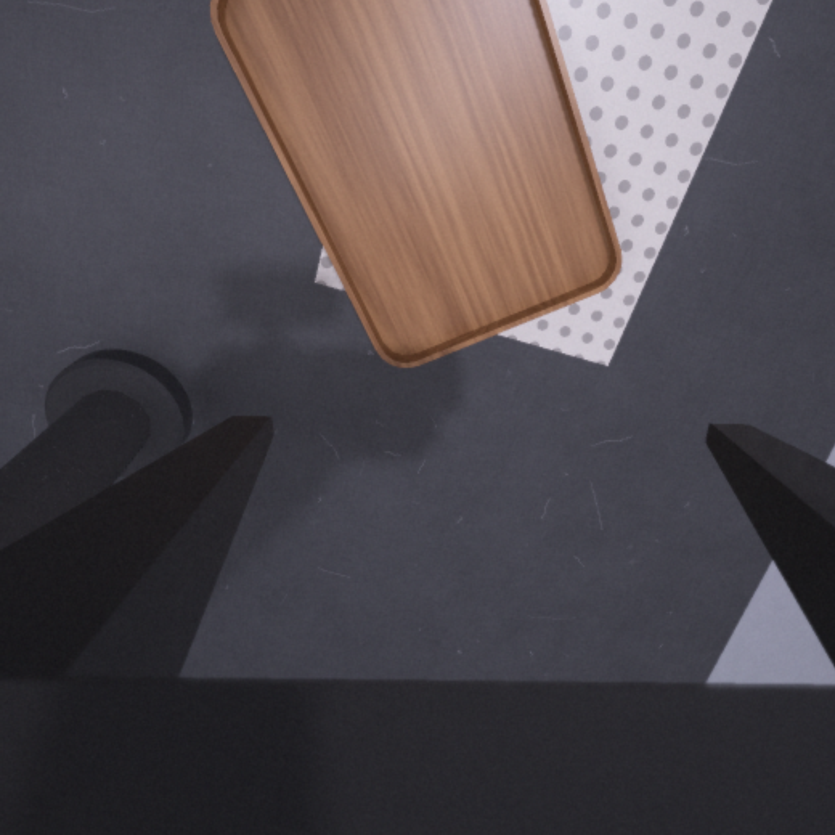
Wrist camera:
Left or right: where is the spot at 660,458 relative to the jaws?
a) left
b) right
b
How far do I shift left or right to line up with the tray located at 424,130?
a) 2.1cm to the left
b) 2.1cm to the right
a
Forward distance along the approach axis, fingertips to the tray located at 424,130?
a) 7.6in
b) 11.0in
b
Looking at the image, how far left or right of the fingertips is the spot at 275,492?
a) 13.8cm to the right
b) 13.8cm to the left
b
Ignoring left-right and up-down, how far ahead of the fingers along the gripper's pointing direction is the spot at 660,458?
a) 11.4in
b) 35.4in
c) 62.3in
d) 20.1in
a
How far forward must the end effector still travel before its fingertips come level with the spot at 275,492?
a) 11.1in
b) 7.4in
a
